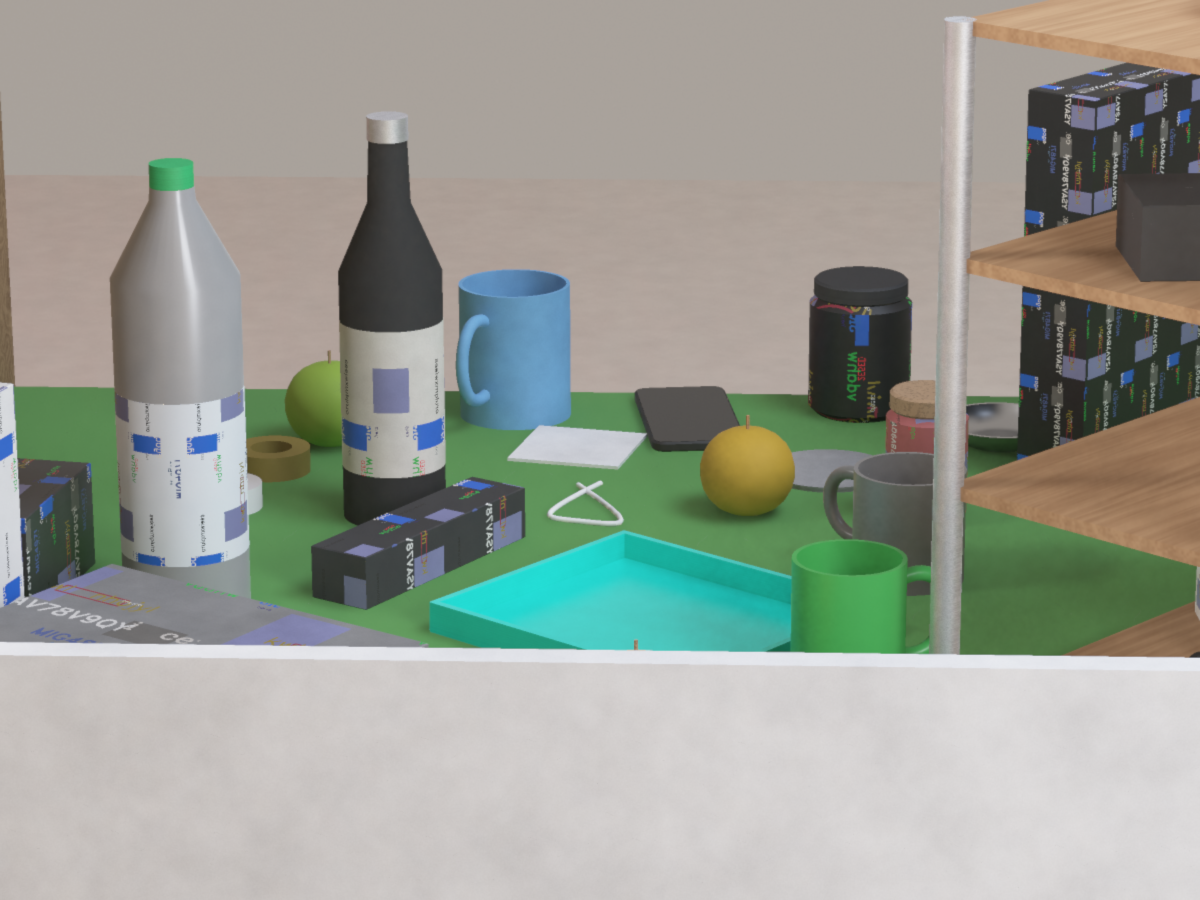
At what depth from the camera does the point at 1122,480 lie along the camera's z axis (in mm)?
2379

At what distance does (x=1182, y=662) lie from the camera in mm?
2034

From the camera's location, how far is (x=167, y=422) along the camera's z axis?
8.365ft

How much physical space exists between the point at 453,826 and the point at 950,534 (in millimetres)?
453

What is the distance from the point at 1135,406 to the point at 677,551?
41.9 centimetres

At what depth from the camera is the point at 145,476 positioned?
256.6 cm

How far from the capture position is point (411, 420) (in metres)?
2.758

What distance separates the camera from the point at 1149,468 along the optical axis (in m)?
2.402

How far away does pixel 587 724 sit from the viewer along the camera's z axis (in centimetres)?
204.7

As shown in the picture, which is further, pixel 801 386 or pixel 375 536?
pixel 801 386

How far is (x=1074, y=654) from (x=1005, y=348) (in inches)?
138.70

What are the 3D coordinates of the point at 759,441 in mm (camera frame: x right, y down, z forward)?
(117, -6, 2782)

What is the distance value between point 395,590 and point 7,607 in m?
0.307

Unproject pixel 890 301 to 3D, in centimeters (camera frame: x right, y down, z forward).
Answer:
(23.0, -11.8, 300.8)

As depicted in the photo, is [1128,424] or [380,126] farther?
[380,126]

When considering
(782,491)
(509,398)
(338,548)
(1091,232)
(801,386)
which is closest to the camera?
(1091,232)

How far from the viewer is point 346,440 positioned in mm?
2781
